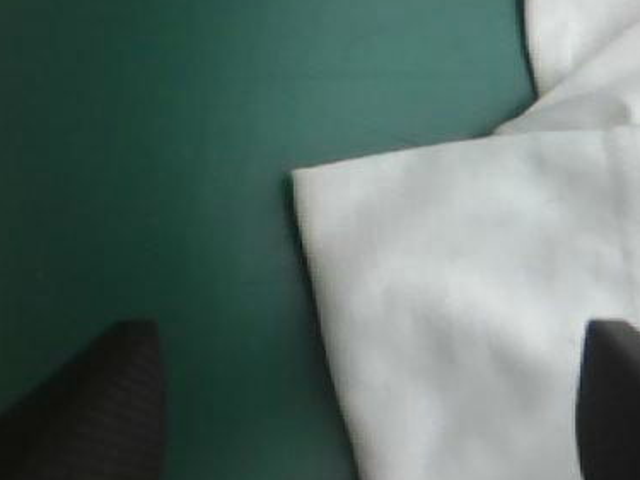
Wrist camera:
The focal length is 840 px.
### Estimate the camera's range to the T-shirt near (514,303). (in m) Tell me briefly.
The T-shirt near (514,303) lies at roughly 0.203 metres from the camera.

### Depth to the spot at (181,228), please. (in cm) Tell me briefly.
Looking through the camera, the spot at (181,228) is about 19.8 centimetres away.

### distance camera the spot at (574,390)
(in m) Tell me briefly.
The estimated depth of the spot at (574,390) from the camera is 0.205 metres.

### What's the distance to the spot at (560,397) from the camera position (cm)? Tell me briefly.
The range from the camera to the spot at (560,397) is 20.5 centimetres.

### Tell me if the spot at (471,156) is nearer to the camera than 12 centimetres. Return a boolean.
False

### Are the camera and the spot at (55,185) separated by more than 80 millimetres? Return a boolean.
True

